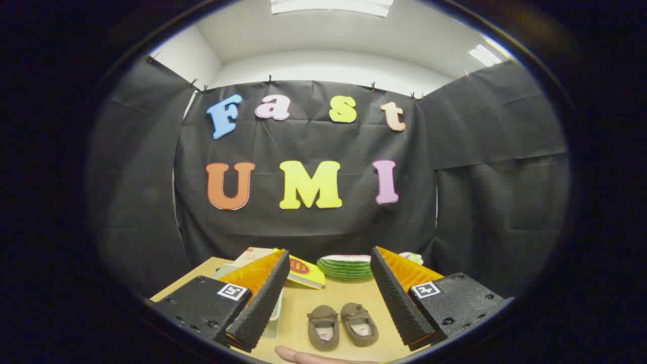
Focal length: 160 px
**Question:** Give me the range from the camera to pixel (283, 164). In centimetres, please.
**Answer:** 89.0 centimetres

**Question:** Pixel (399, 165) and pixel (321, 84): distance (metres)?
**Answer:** 0.866 metres

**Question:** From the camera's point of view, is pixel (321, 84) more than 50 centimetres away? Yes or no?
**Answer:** yes

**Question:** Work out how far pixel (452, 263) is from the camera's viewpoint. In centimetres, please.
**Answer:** 69.8 centimetres

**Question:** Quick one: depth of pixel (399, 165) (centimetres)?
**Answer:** 97.6 centimetres

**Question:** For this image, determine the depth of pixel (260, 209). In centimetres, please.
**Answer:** 84.2 centimetres

